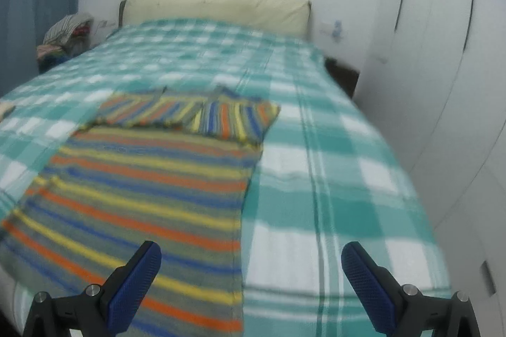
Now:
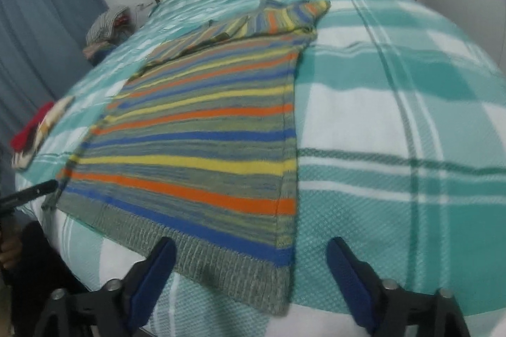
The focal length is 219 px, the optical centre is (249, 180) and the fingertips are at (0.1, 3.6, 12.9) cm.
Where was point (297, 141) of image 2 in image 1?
[243, 278]
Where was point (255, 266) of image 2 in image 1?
out of view
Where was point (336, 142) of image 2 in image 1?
[271, 280]
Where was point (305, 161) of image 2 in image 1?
[248, 294]
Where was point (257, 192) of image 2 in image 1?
[214, 314]
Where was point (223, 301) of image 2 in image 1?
out of view
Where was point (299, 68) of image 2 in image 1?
[246, 198]
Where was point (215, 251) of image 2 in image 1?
out of view
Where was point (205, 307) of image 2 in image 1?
out of view
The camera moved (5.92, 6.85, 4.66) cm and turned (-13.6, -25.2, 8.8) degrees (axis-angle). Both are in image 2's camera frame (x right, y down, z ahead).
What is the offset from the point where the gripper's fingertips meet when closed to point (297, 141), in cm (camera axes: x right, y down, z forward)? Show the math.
Match in image 1: (243, 278)
Lens distortion: too large to triangulate
Depth by eye ~ 15.1 cm
Right of the camera = (x - centre x) * depth / focal length = (297 - 249) * 15.1 / 219 = 3.3 cm
Down from the camera = (y - centre y) * depth / focal length = (141 - 180) * 15.1 / 219 = -2.7 cm
From the fingertips = (right, down, depth) - fingertips = (3.3, -2.7, 15.1) - (0.1, 3.6, 12.9) = (3.2, -6.3, 2.2) cm
Between the fingers? no
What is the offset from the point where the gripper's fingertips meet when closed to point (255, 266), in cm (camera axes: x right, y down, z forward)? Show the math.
Match in image 1: out of view, so can't triangulate
Depth by eye ~ 11.6 cm
Right of the camera ~ 0.3 cm
Down from the camera ~ 4.8 cm
From the fingertips = (right, down, depth) - fingertips = (0.3, 4.8, 11.6) - (0.1, 3.6, 12.9) = (0.2, 1.2, -1.3) cm
Between the fingers? yes
